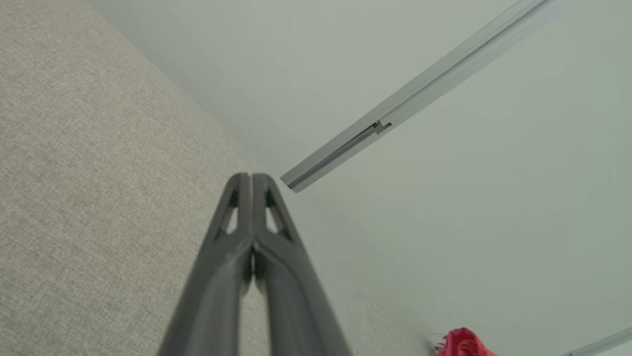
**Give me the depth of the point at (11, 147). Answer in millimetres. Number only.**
188

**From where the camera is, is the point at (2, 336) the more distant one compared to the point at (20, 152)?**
no

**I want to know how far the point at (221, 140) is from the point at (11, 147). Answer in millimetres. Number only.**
230

